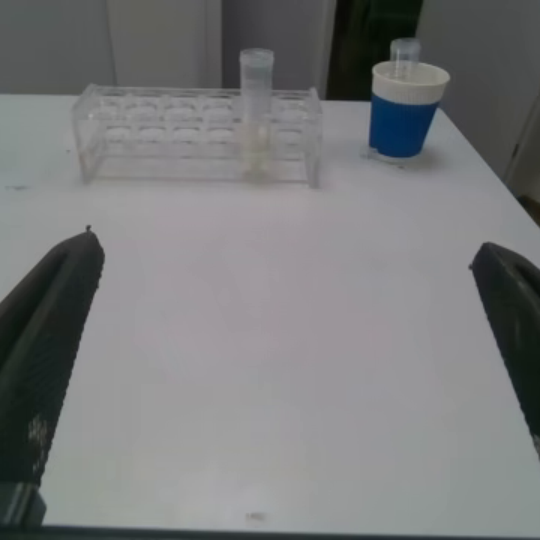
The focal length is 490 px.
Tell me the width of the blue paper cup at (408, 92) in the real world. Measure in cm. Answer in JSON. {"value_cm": 6.1}
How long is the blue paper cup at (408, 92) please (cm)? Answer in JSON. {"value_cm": 9.2}
